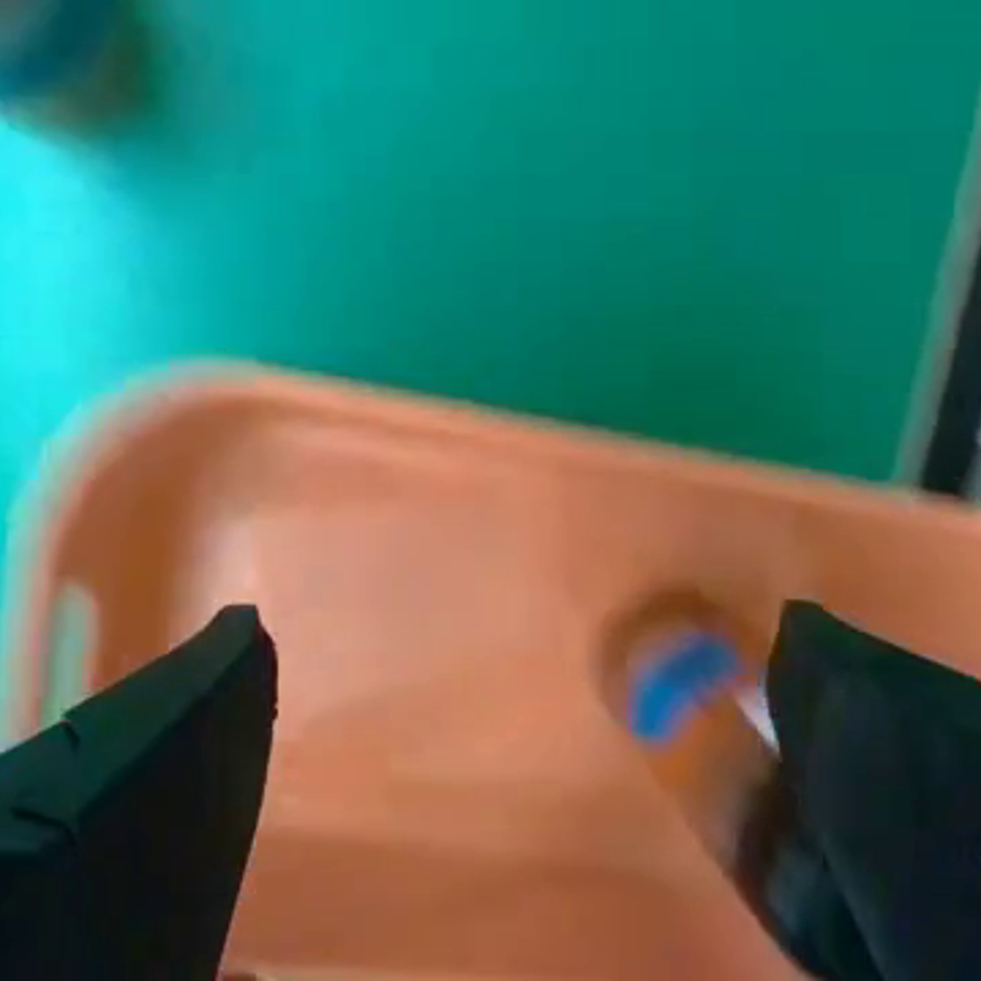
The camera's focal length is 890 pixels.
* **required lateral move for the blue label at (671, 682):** right
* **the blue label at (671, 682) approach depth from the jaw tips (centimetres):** 10.6
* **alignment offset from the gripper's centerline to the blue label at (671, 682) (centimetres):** 5.1 right, 7.0 down
